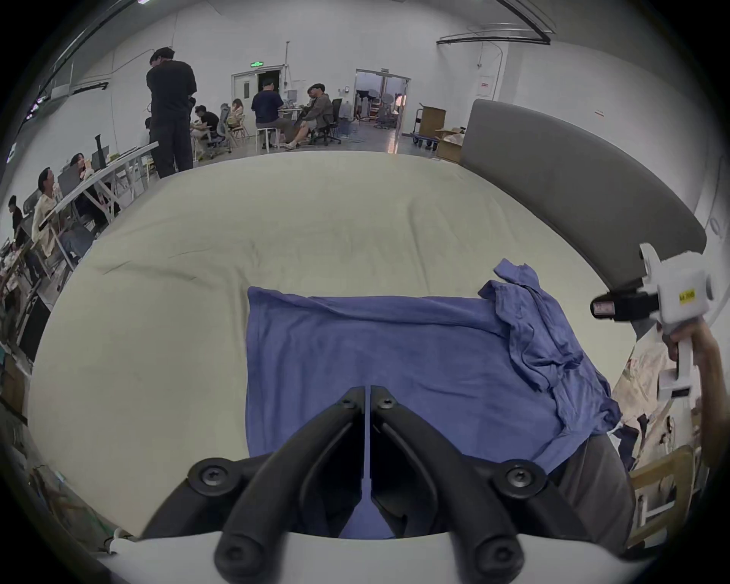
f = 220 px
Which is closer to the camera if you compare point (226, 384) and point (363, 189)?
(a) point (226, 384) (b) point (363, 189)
(a)

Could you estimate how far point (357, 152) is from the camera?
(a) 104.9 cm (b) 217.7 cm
(a)

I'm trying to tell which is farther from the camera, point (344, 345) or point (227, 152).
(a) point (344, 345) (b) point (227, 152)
(b)

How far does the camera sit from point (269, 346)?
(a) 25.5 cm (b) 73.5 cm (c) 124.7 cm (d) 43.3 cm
(a)

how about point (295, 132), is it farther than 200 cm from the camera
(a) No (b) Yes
(b)

